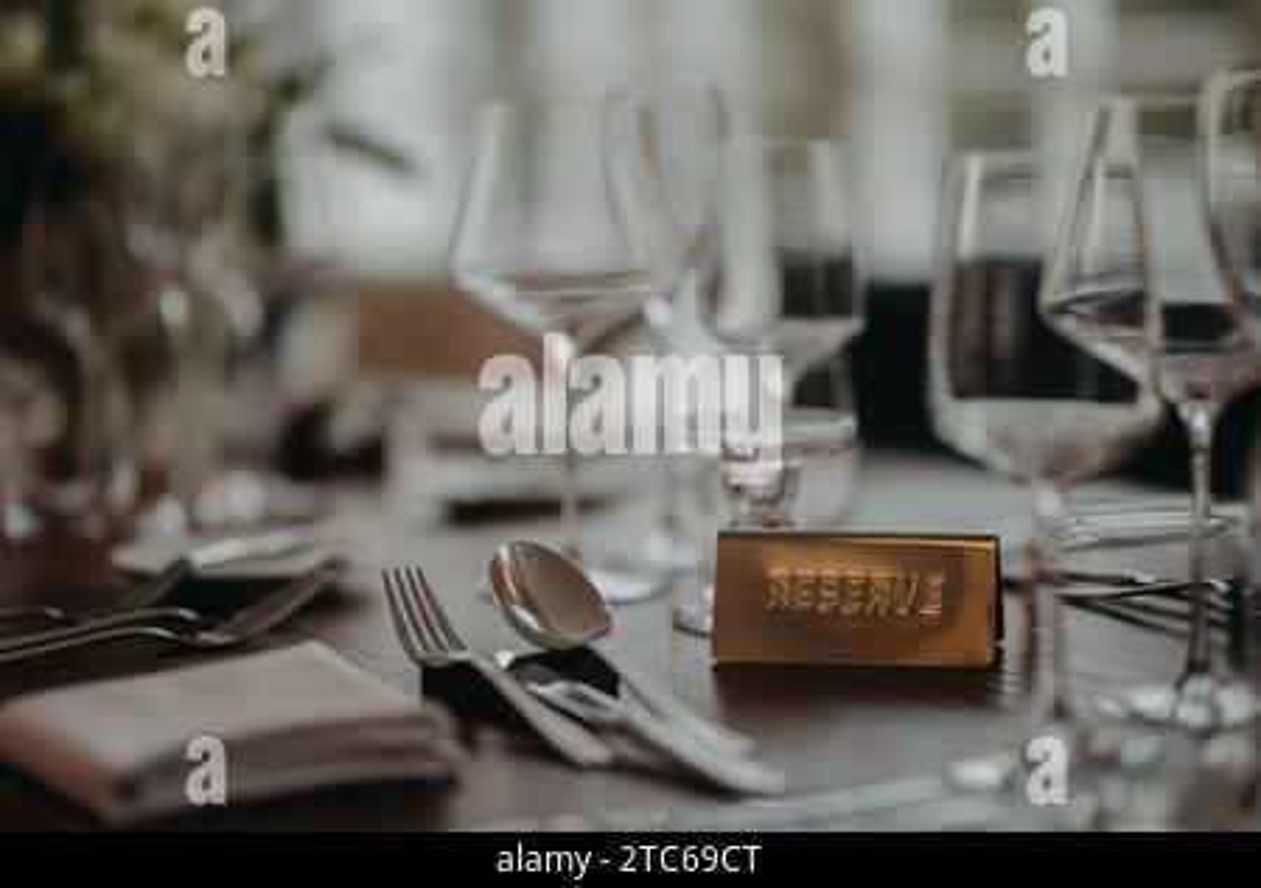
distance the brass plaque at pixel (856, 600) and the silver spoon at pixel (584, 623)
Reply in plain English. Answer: The distance separating the brass plaque at pixel (856, 600) and the silver spoon at pixel (584, 623) is roughly 10 cm.
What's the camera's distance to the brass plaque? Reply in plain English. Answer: The photo places the brass plaque at a depth of 88 cm.
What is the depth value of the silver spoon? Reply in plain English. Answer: Relative to the camera, the silver spoon sits at a depth of 89 cm.
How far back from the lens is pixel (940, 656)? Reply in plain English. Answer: The scene depth at pixel (940, 656) is 88 cm.
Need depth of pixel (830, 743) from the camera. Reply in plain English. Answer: The distance between the lens and pixel (830, 743) is 79 cm.
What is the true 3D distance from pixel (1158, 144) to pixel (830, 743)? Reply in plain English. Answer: Pixel (1158, 144) and pixel (830, 743) sit about 24 cm from each other.
